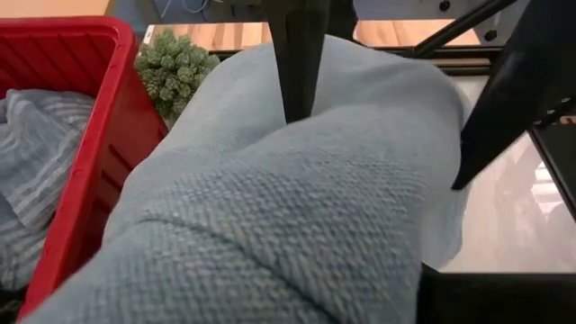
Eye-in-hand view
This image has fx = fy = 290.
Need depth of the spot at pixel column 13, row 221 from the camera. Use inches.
I'd estimate 13.0in.
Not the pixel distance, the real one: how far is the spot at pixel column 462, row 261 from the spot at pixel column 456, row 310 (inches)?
approx 18.6in
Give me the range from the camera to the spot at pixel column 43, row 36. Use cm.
About 33.4cm from the camera.
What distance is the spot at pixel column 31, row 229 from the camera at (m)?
0.329m from the camera.
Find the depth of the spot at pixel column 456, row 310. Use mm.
36mm from the camera.
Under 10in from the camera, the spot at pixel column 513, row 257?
no
